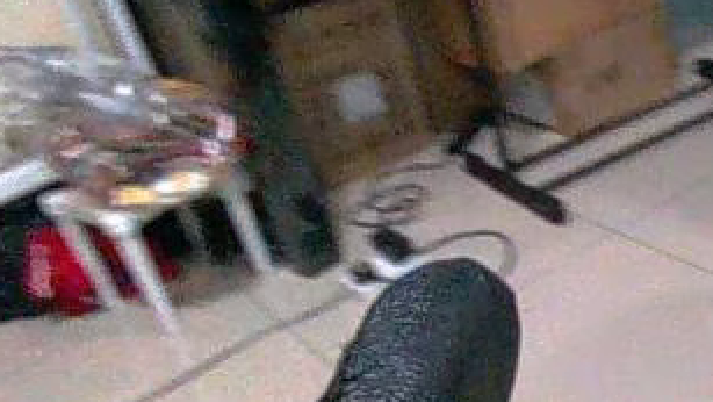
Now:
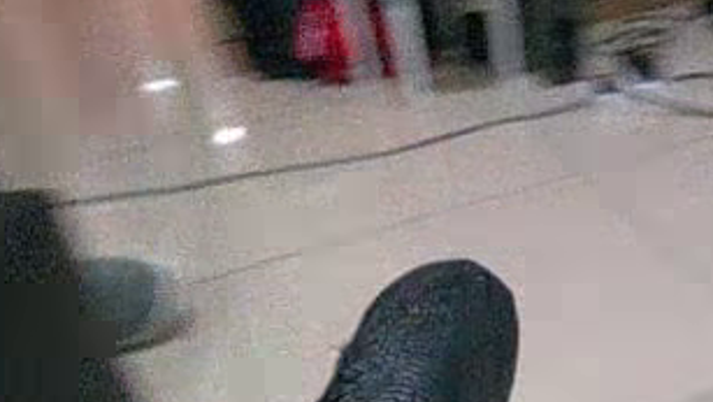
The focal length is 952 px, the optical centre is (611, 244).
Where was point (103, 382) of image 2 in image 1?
out of view
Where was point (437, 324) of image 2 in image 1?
on the gripper
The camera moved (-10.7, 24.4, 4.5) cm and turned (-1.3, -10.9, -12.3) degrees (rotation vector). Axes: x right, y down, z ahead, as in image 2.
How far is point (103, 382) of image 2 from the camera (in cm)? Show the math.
In image 1: out of view, so can't triangulate
Estimated depth ≈ 95.8 cm
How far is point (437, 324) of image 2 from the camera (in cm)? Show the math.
In image 1: it moves with the camera, so can't triangulate
Estimated depth ≈ 7.7 cm
